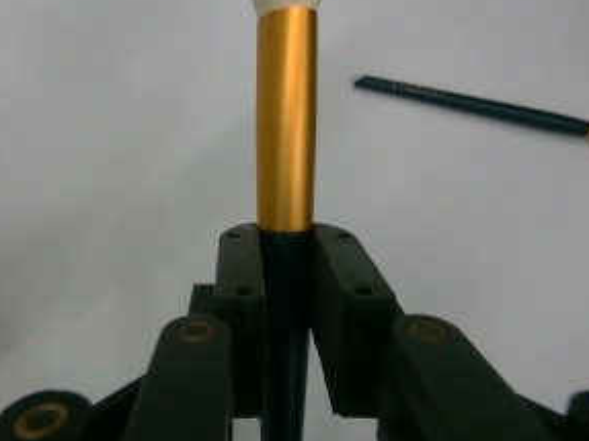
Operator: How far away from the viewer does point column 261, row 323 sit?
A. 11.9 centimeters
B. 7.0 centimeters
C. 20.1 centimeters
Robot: B
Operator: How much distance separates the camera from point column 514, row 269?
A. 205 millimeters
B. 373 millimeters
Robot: A
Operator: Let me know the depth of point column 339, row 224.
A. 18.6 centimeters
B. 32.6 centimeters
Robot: A
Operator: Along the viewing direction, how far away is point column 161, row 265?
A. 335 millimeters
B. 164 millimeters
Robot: B
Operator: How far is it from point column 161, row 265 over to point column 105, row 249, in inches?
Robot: 0.8 inches
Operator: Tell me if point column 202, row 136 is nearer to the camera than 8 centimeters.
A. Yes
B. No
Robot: B
